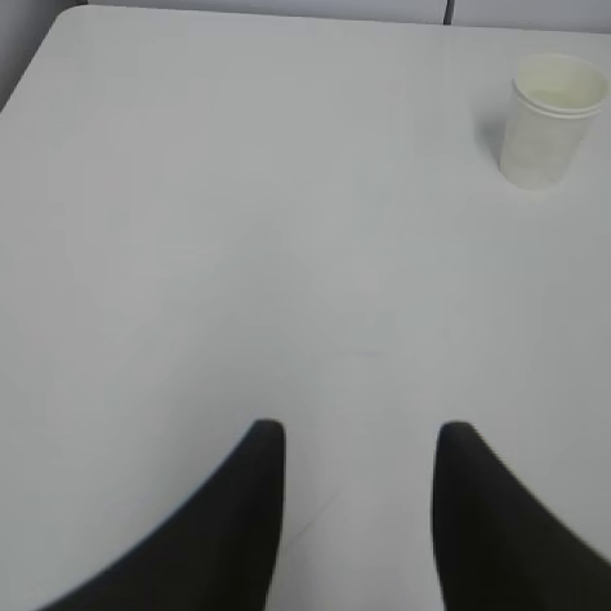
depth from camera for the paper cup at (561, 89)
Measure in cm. Depth: 49.4 cm.
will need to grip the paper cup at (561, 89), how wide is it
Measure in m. It measures about 0.058 m.
